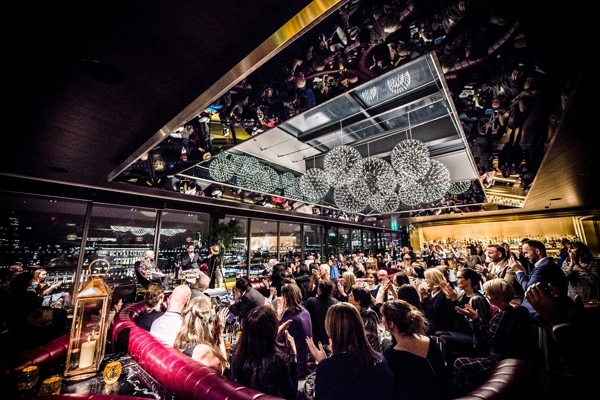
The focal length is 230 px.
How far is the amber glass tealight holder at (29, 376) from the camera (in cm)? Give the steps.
Endpoints: (28, 366), (28, 389)
Physical size ≈ 14.3 cm
Size in the image = 389 - 366 = 23 px
Depth = focal length * physical size / size in the image = 230 * 14.3 / 23 = 143.0 cm
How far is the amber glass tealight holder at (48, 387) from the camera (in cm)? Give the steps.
Endpoints: (39, 388), (61, 388)
Physical size ≈ 13.5 cm
Size in the image = 61 - 39 = 22 px
Depth = focal length * physical size / size in the image = 230 * 13.5 / 22 = 141.1 cm
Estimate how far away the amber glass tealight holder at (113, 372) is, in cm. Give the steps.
Endpoints: (112, 361), (112, 383)
Physical size ≈ 15.6 cm
Size in the image = 383 - 361 = 22 px
Depth = focal length * physical size / size in the image = 230 * 15.6 / 22 = 163.1 cm
